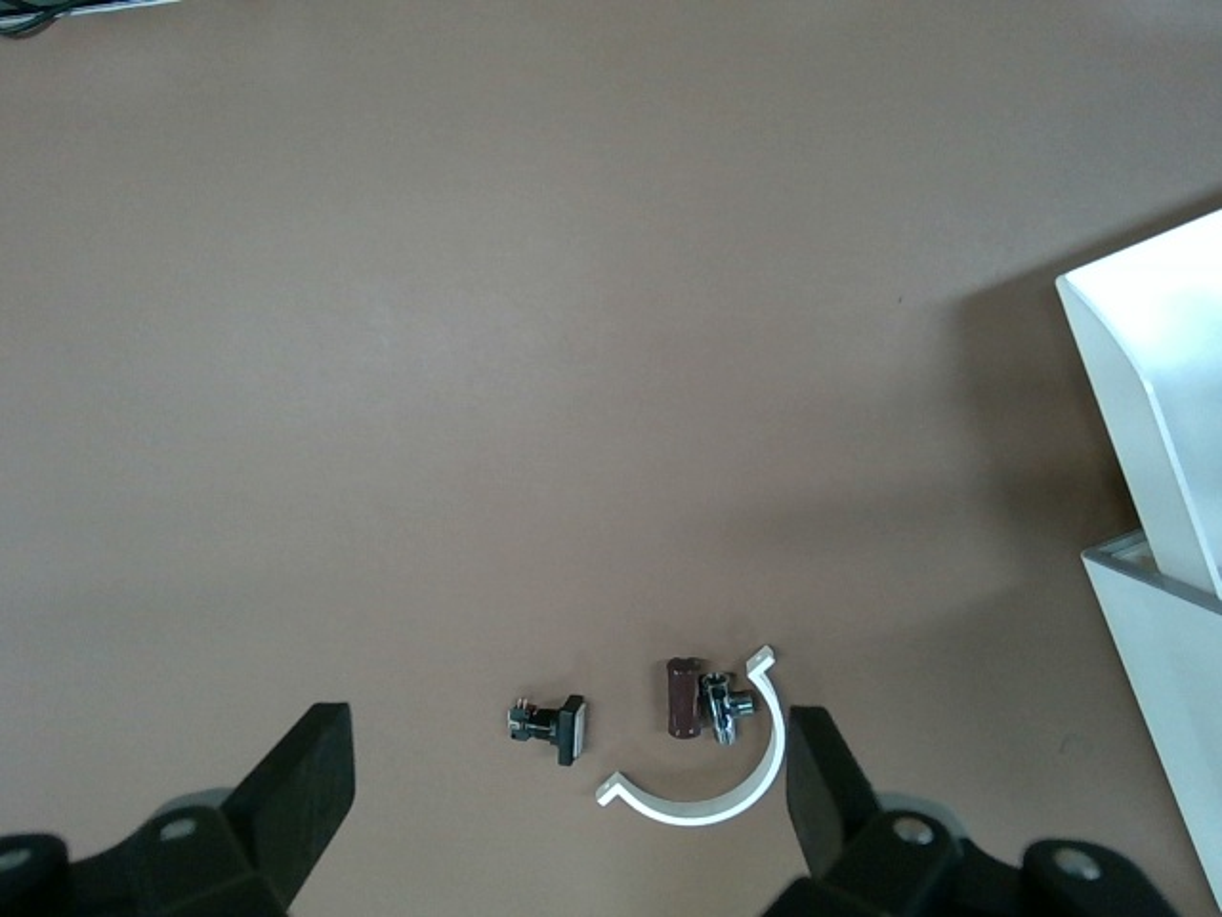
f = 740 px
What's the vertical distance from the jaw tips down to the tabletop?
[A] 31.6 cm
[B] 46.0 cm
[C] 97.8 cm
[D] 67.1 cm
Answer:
B
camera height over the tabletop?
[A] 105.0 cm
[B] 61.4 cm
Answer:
B
